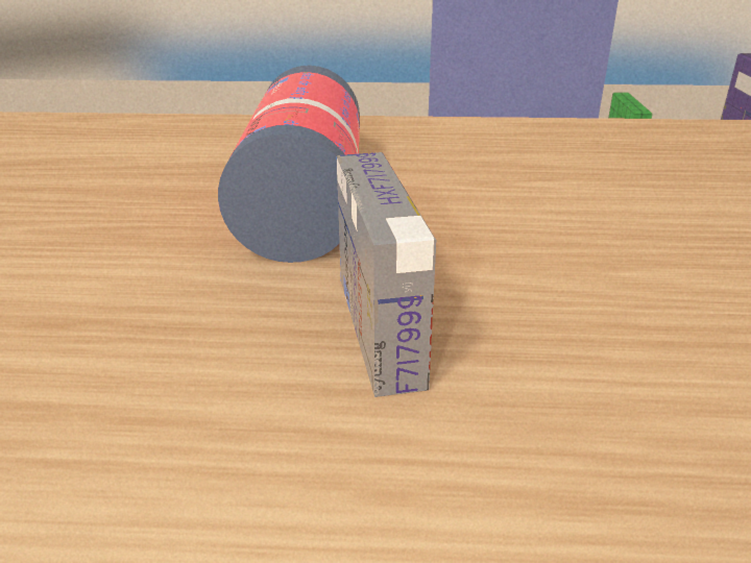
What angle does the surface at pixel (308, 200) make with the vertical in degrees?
0
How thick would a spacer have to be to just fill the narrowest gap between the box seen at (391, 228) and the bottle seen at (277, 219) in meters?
0.018
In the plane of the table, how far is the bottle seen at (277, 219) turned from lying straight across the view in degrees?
89
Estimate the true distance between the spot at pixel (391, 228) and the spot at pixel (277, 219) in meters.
0.114
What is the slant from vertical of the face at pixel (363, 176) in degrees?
90
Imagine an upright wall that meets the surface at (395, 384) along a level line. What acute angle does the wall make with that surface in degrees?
0
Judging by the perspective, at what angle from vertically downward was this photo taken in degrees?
60
